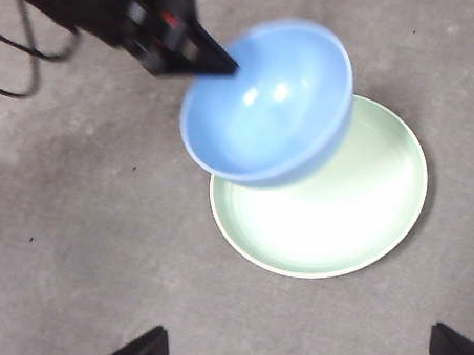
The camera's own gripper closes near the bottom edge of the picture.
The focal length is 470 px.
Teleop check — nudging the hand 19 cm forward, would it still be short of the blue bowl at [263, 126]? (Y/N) Y.
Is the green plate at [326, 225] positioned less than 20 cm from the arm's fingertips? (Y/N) N.
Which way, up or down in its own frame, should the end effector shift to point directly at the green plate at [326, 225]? down
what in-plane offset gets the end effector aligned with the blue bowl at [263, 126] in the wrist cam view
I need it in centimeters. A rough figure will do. left by 3 and up by 0
